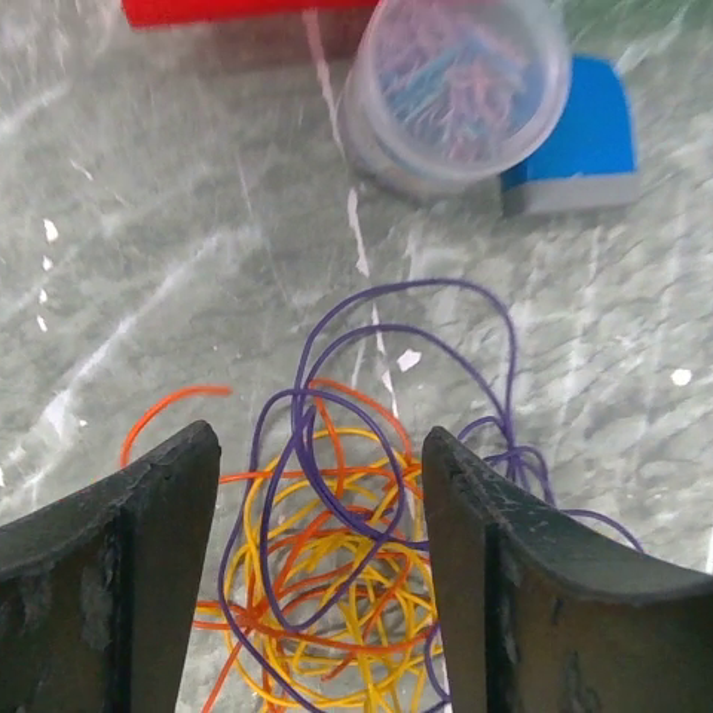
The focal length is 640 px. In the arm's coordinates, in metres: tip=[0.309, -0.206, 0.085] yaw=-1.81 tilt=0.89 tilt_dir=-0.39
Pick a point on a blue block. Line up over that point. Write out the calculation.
Blue block: at (578, 132)
Going straight down, the gripper lands at: (286, 406)
Gap right in the image ≈ 0.095 m
Gap up in the image ≈ 0.094 m
Image right, in the arm's axes = (cos(yaw), sin(yaw)) = (cos(-1.81), sin(-1.81)) = (-0.237, -0.972)
Image up, in the arm's axes = (-sin(yaw), cos(yaw)) = (0.972, -0.237)
Move = gap right × image right + gap up × image up = 0.095 × (-0.237, -0.972) + 0.094 × (0.972, -0.237) = (0.069, -0.115) m
Target = tip + move = (0.309, -0.206) + (0.069, -0.115) = (0.378, -0.321) m
Length of the move = √(0.069² + (-0.115)²) = 0.134 m
Lined up already (within 0.02 m)? 0.134 ≥ 0.02, so no
